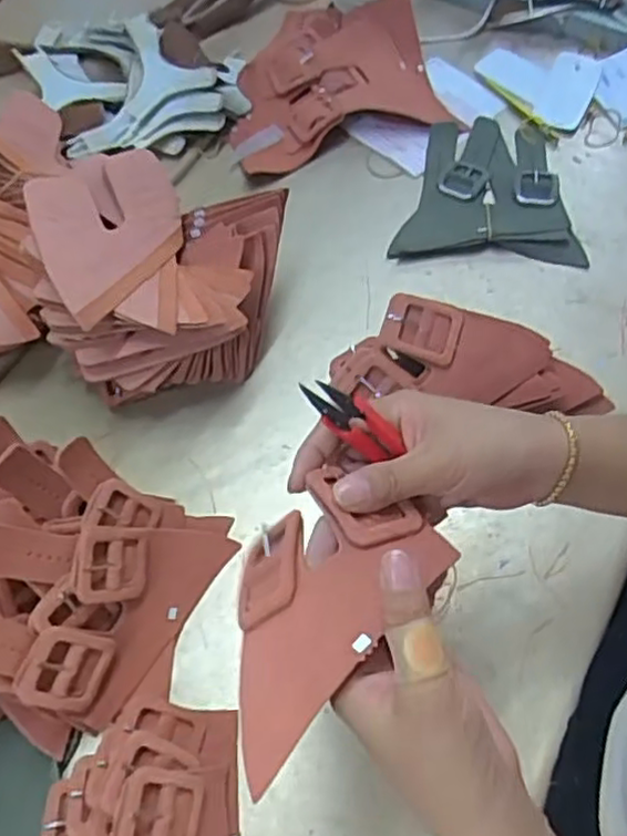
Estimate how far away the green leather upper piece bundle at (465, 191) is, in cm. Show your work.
Edge pixels: (386, 253), (586, 253)
True span ≈ 19.7 cm
Apparent span = 586 − 386 = 200 px
Focal length ≈ 740 px
Depth = focal length × true span ÷ apparent span = 740 × 19.7 ÷ 200 = 72.9 cm
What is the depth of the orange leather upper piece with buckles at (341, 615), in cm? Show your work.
Edge pixels: (455, 547), (249, 793)
True span ≈ 15.0 cm
Apparent span = √((455 − 249)² + (793 − 547)²) = 321 px
Depth = focal length × true span ÷ apparent span = 740 × 15.0 ÷ 321 = 34.6 cm
